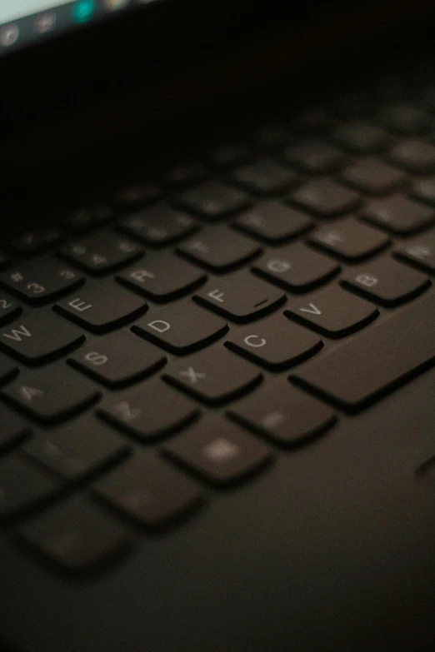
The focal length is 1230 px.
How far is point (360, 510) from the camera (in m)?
0.21
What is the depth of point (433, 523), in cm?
20.7
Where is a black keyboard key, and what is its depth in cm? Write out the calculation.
Location: (77, 536)
Endpoints: (17, 529), (134, 542)
Span in the image = √((134 - 17)² + (542 - 529)²) = 118 px
True span ≈ 1.9 cm
Distance = focal length · true span / span in the image = 1230 · 1.9 / 118 = 19.8 cm
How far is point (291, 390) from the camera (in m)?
0.23
